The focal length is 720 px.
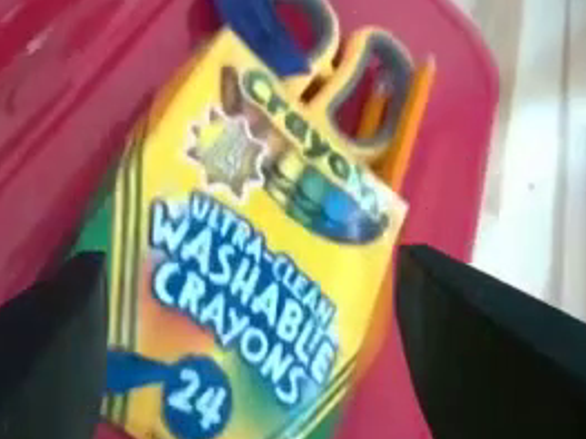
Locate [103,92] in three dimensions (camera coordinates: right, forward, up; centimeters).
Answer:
(-5.4, 19.8, 3.6)

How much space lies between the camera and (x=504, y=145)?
352mm

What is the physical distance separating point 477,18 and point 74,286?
13.81 inches

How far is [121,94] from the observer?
7.96 inches

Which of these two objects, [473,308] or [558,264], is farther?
[558,264]

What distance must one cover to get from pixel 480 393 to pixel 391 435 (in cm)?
13.4

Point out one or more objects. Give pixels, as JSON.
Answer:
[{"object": "crayon box", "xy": [232, 301]}, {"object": "orange pencil", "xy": [415, 121]}]

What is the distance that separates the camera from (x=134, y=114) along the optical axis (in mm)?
202

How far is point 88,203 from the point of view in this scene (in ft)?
0.581

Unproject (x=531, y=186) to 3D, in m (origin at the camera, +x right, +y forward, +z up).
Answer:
(0.109, 0.354, 0.017)

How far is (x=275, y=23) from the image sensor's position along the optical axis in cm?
25.3

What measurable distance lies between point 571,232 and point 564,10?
0.204 meters

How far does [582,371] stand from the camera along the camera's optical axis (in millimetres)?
73

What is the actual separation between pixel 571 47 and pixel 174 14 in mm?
321

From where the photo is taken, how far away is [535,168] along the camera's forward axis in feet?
1.195

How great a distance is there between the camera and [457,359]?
9.2 cm
